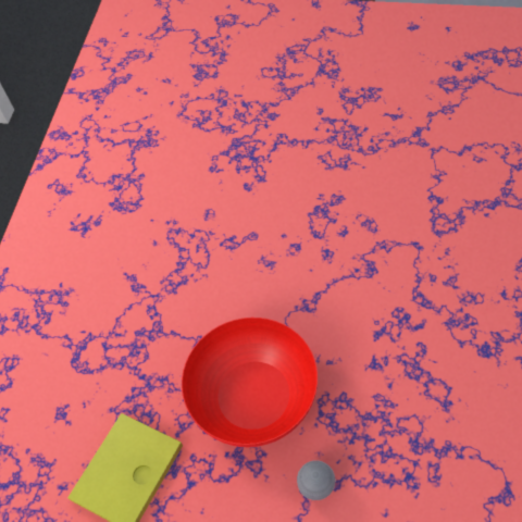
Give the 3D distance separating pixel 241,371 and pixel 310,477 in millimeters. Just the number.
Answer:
160
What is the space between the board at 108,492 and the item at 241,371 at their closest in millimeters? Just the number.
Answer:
32
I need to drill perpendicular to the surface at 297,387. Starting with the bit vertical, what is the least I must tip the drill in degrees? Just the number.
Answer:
38
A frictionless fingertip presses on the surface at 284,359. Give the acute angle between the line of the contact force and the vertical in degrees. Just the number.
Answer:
40
